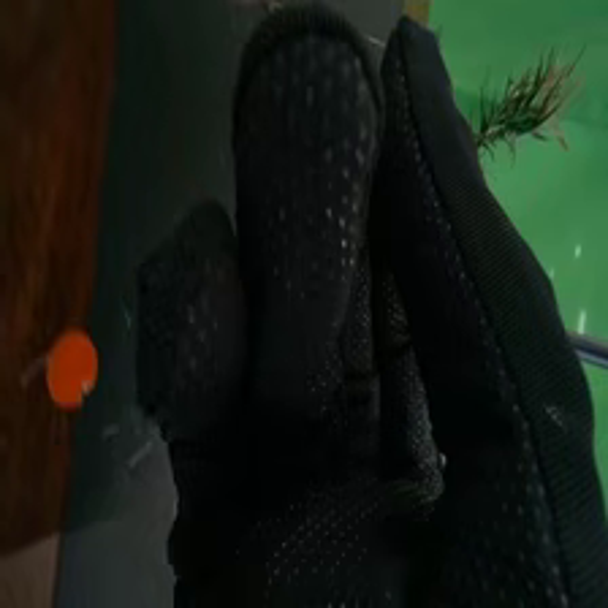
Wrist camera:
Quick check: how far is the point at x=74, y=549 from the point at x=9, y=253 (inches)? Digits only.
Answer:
2.3
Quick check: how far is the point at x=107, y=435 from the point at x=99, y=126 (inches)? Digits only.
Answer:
2.3
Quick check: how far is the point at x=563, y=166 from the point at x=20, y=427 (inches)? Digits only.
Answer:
55.9
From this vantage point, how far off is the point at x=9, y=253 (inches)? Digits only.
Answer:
3.0
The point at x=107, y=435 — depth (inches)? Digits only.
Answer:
4.1
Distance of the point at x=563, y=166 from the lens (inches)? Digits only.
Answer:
42.1
